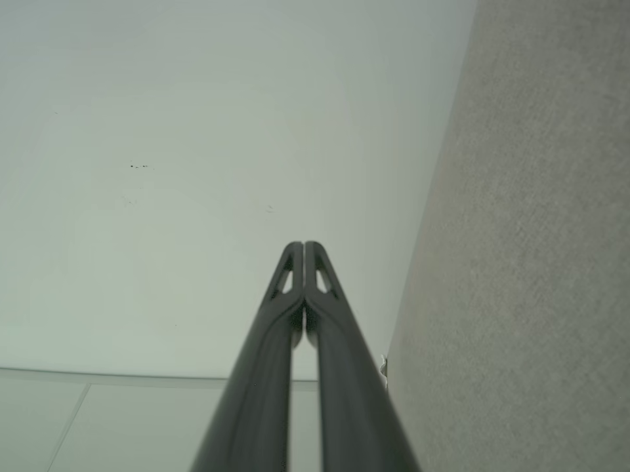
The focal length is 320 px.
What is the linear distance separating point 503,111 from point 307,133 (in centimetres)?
36.8

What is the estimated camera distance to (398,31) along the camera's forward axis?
46.6 cm

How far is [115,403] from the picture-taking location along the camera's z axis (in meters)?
0.85

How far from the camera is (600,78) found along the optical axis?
0.15 meters

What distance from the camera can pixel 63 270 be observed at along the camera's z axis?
0.78 meters

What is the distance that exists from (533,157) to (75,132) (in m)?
0.71

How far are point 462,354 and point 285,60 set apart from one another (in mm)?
467

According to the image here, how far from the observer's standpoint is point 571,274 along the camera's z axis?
0.17m

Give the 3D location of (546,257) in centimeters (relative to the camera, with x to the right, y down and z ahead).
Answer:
(13.6, 1.2, 19.1)

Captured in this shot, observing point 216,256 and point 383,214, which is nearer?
point 383,214

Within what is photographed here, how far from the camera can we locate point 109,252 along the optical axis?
74.1 cm

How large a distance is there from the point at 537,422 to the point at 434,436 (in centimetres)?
18.7

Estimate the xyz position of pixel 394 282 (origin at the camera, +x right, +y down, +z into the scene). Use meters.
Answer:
(0.187, 0.108, 0.763)

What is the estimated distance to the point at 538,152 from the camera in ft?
0.65

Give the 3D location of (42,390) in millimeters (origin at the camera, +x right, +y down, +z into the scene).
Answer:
(-778, 444, 854)

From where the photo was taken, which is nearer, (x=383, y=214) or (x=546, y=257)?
(x=546, y=257)

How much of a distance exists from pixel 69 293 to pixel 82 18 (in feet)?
2.26

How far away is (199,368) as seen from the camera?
1008 millimetres

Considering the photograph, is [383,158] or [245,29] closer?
[245,29]

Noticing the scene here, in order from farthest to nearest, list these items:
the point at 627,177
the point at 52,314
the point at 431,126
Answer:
the point at 52,314, the point at 431,126, the point at 627,177

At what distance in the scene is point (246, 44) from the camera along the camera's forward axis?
1.583 ft

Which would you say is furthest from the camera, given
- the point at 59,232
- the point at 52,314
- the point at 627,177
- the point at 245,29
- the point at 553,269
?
the point at 52,314

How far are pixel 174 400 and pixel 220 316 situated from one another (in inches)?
11.46
